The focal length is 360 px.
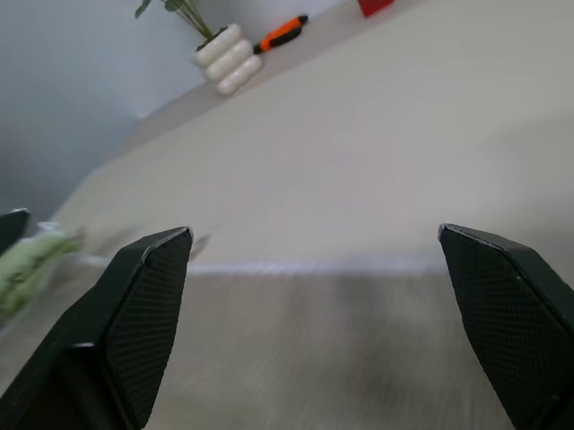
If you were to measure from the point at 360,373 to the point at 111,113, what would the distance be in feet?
3.04

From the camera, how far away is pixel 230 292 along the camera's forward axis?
224 mm

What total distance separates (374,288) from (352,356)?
3.3 cm

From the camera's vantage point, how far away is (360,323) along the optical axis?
0.518ft

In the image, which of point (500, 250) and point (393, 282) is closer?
point (500, 250)

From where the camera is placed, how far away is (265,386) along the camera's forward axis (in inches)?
6.50

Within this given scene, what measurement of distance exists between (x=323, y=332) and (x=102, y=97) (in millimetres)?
896

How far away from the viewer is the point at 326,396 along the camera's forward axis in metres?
0.14

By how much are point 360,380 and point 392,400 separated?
15 mm

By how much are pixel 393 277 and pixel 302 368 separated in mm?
59

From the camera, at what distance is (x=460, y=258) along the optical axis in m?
0.09

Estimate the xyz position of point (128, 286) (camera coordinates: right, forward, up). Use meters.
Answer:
(-0.028, 0.064, -0.013)

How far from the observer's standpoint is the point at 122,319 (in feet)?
0.20

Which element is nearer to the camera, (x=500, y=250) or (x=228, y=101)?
(x=500, y=250)

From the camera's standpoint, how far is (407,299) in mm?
153

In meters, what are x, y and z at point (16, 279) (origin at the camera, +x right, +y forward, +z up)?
(-0.318, 0.416, -0.078)

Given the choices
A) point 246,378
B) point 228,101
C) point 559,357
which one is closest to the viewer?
point 559,357

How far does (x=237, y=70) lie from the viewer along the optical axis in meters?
0.57

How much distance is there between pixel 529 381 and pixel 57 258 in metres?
0.52

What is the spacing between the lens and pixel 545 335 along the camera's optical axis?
60mm

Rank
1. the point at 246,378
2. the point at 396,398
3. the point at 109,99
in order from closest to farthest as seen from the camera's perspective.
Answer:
the point at 396,398 → the point at 246,378 → the point at 109,99

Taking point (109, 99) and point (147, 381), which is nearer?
point (147, 381)

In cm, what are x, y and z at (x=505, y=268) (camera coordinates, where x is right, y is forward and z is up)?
(4.5, 7.2, -1.1)
